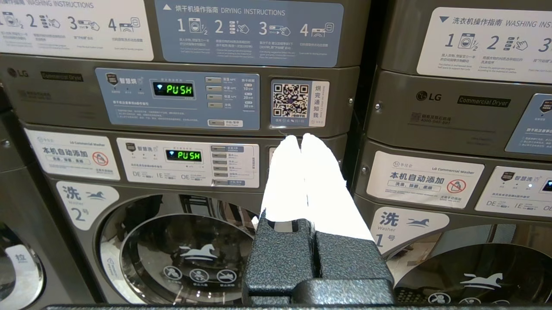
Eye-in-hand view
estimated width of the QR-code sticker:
4 in
